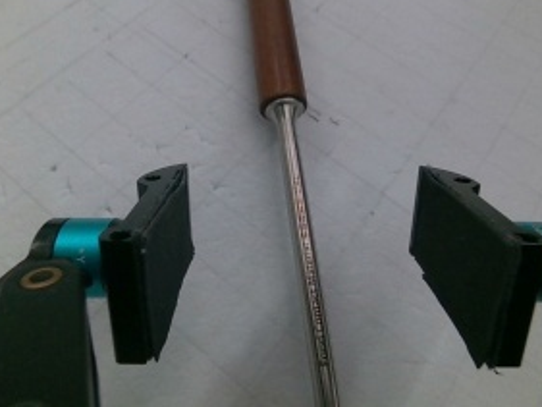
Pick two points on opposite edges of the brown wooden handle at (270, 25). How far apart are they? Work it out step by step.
True span ≈ 1.5 cm
Endpoints: (253, 29), (291, 22)
Span in pixels = √((291 − 253)² + (29 − 22)²) = 39 px
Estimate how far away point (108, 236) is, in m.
0.072
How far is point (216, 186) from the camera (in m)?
0.148
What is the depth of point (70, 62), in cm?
16.6
